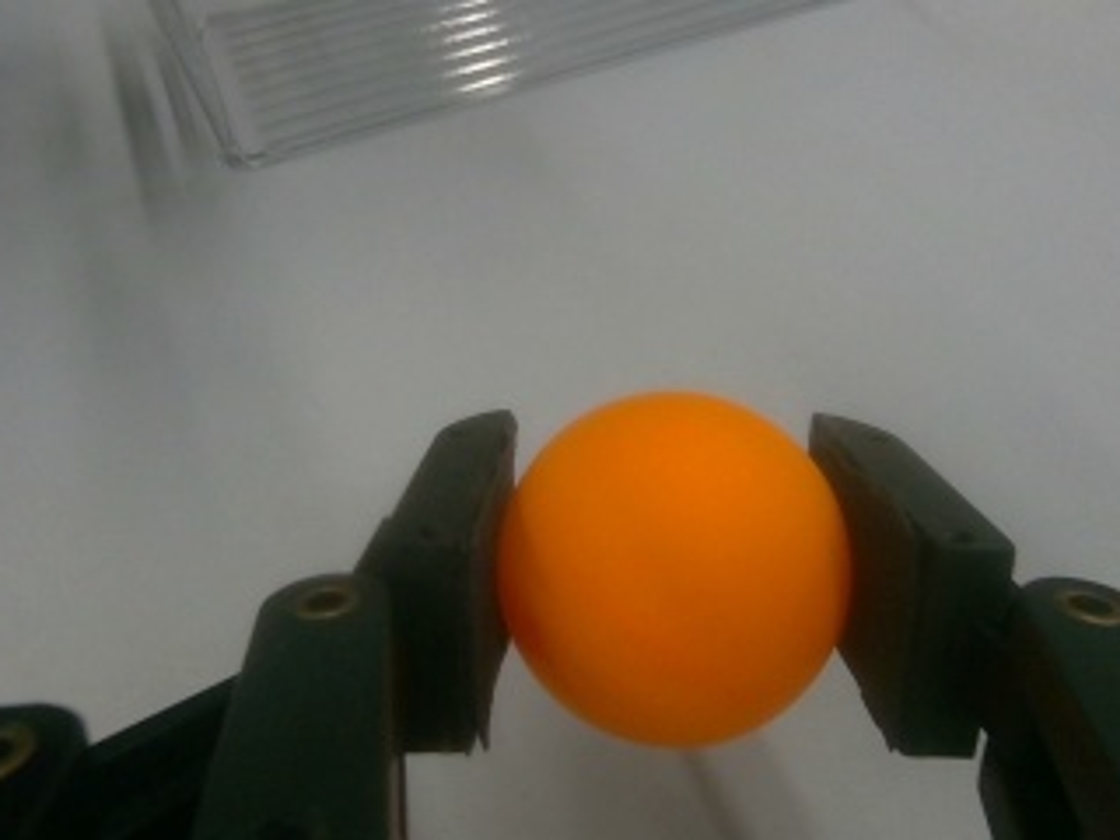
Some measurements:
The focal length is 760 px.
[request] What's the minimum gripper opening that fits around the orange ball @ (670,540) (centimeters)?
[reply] about 3.5 centimeters
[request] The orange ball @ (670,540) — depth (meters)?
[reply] about 0.068 meters
